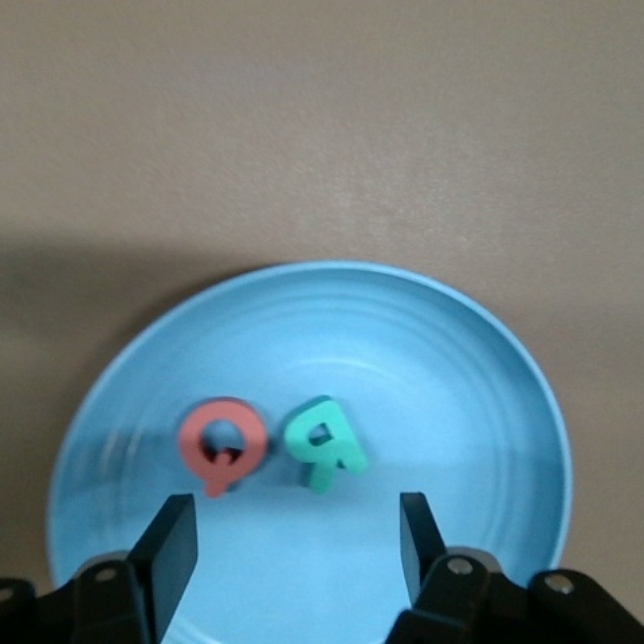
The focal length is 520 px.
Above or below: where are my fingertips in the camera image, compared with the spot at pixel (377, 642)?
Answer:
Above.
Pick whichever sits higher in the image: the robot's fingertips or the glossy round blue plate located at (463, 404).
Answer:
The glossy round blue plate located at (463, 404).
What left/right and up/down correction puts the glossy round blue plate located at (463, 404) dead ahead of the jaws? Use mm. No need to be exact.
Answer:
66 millimetres right, 20 millimetres up.
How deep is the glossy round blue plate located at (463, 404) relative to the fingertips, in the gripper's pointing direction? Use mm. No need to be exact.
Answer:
~53 millimetres.
